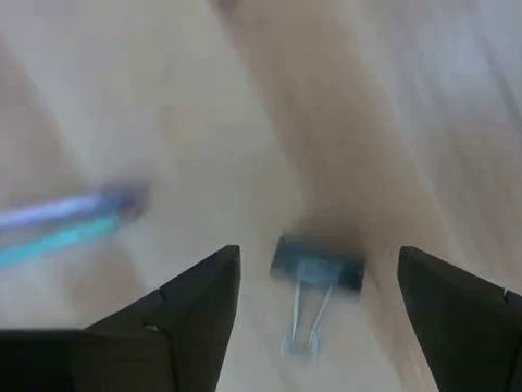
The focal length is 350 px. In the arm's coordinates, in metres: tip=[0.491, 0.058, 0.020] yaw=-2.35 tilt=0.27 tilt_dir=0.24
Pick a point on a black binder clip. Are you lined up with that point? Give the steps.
Black binder clip: at (316, 267)
Going straight down, the gripper lands at: (330, 230)
Offset right in the image ≈ -0.004 m
Offset up in the image ≈ -0.013 m
Image right, in the arm's axes = (cos(yaw), sin(yaw)) = (cos(-2.35), sin(-2.35)) = (-0.703, -0.711)
Image up, in the arm's axes = (-sin(yaw), cos(yaw)) = (0.711, -0.703)
Move = offset right × image right + offset up × image up = -0.004 × (-0.703, -0.711) + (-0.013) × (0.711, -0.703) = (-0.006, 0.012) m
Target = tip + move = (0.491, 0.058) + (-0.006, 0.012) = (0.485, 0.070) m
Length of the move = √((-0.006)² + 0.012²) = 0.013 m
Lined up (within 0.02 m)? 0.013 < 0.02, so yes
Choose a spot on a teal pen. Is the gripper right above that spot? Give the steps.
Teal pen: at (24, 250)
Going straight down, the gripper lands at: (330, 230)
Offset right in the image ≈ -0.146 m
Offset up in the image ≈ -0.020 m
Image right, in the arm's axes = (cos(yaw), sin(yaw)) = (cos(-2.35), sin(-2.35)) = (-0.703, -0.711)
Image up, in the arm's axes = (-sin(yaw), cos(yaw)) = (0.711, -0.703)
Move = offset right × image right + offset up × image up = -0.146 × (-0.703, -0.711) + (-0.020) × (0.711, -0.703) = (0.088, 0.118) m
Target = tip + move = (0.491, 0.058) + (0.088, 0.118) = (0.579, 0.176) m
Length of the move = √(0.088² + 0.118²) = 0.147 m
Lined up (within 0.02 m)? 0.147 ≥ 0.02, so no
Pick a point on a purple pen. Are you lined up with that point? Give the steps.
Purple pen: at (37, 218)
Going straight down, the gripper lands at: (330, 230)
Offset right in the image ≈ -0.135 m
Offset up in the image ≈ -0.003 m
Image right, in the arm's axes = (cos(yaw), sin(yaw)) = (cos(-2.35), sin(-2.35)) = (-0.703, -0.711)
Image up, in the arm's axes = (-sin(yaw), cos(yaw)) = (0.711, -0.703)
Move = offset right × image right + offset up × image up = -0.135 × (-0.703, -0.711) + (-0.003) × (0.711, -0.703) = (0.093, 0.098) m
Target = tip + move = (0.491, 0.058) + (0.093, 0.098) = (0.584, 0.156) m
Length of the move = √(0.093² + 0.098²) = 0.135 m
Lined up (within 0.02 m)? 0.135 ≥ 0.02, so no
